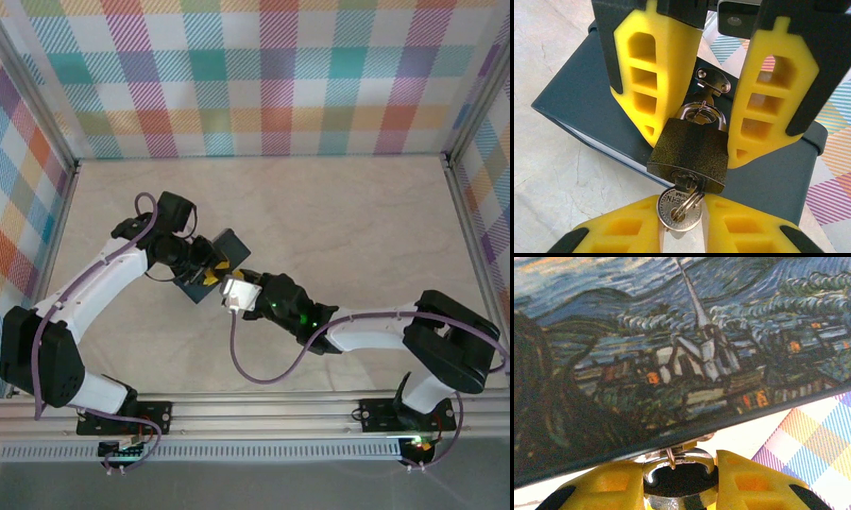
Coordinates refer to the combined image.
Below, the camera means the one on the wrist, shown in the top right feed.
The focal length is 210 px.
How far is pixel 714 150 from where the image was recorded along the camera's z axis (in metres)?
0.09

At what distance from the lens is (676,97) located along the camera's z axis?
0.09 m

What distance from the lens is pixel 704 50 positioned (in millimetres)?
639

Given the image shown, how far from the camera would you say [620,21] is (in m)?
0.06

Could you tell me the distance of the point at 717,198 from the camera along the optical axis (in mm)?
84

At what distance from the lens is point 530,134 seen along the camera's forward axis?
7.95 inches

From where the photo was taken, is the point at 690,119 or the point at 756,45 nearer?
the point at 756,45

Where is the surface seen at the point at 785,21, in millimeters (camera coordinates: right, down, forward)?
(26, -26, 50)

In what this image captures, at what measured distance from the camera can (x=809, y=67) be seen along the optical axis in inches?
2.16

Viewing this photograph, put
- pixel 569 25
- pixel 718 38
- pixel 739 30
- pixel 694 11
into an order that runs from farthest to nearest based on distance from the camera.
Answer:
pixel 718 38 > pixel 569 25 > pixel 739 30 > pixel 694 11

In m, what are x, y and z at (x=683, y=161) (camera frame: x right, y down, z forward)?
(0.001, 0.014, 0.082)

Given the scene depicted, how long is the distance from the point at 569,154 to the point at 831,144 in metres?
0.53

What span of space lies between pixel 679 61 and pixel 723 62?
64.0 centimetres

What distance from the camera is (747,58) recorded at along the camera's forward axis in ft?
0.20

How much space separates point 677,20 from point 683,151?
0.157ft

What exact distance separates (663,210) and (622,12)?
0.228 ft

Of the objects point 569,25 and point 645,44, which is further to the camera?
point 569,25
